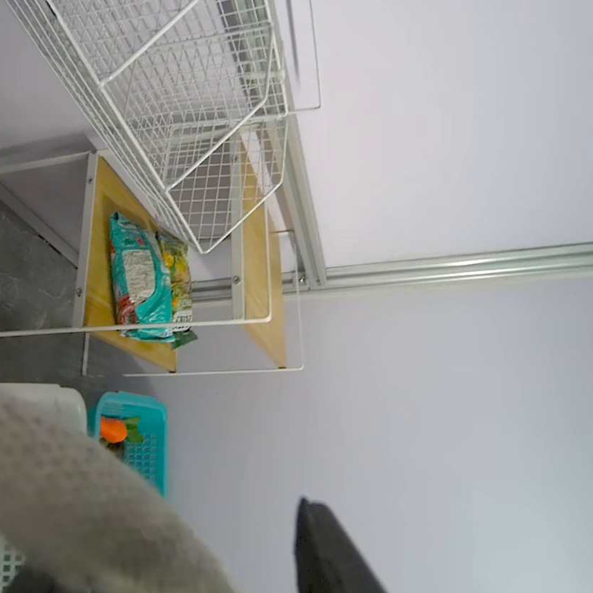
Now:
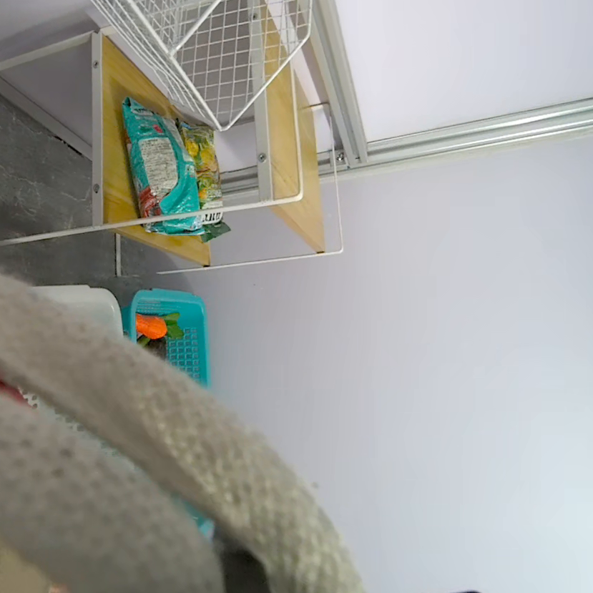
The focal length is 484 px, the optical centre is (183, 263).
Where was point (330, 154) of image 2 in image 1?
[293, 275]
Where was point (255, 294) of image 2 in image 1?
[216, 403]
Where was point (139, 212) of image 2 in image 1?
[117, 317]
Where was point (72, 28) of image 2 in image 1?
[71, 146]
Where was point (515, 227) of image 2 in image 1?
[457, 358]
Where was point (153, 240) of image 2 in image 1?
[124, 344]
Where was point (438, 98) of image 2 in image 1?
[388, 236]
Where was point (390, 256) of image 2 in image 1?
[345, 376]
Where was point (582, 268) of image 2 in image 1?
[517, 401]
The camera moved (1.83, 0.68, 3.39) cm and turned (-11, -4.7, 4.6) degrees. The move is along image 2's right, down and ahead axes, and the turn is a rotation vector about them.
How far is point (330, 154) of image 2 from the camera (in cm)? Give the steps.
In image 1: (293, 275)
Lens distortion: small, but non-square pixels can throw off triangulation
Depth ≈ 81.3 cm
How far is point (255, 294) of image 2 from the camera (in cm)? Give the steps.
In image 1: (216, 403)
Lens distortion: small, but non-square pixels can throw off triangulation
Depth ≈ 87.4 cm
